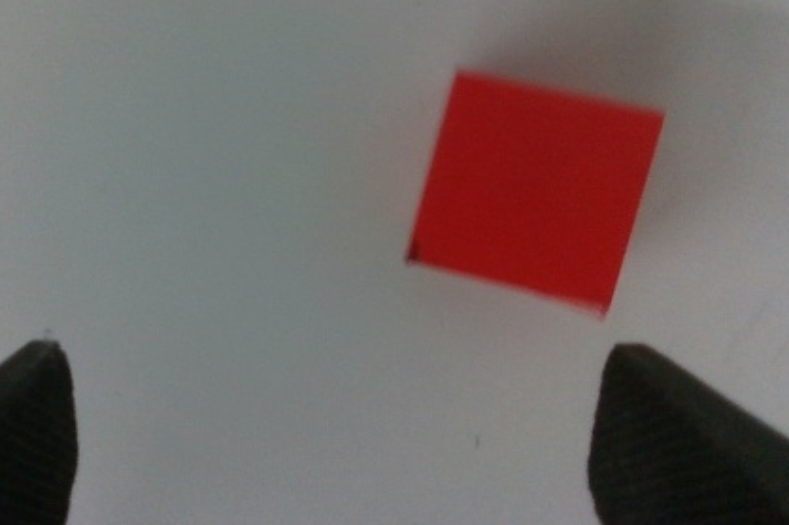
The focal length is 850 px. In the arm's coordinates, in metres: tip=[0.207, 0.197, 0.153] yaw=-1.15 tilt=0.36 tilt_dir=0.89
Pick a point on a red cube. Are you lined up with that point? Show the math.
Red cube: at (535, 189)
Where the gripper would land: (387, 268)
Offset right in the picture ≈ 0.037 m
Offset up in the picture ≈ 0.027 m
Picture right, in the arm's axes = (cos(yaw), sin(yaw)) = (cos(-1.15), sin(-1.15)) = (0.408, -0.913)
Picture up, in the arm's axes = (-sin(yaw), cos(yaw)) = (0.913, 0.408)
Move = offset right × picture right + offset up × picture up = 0.037 × (0.408, -0.913) + 0.027 × (0.913, 0.408) = (0.040, -0.023) m
New position = tip + move = (0.207, 0.197) + (0.040, -0.023) = (0.247, 0.174) m
Length of the move = √(0.040² + (-0.023)²) = 0.046 m
Lined up (within 0.02 m)? 0.046 ≥ 0.02, so no
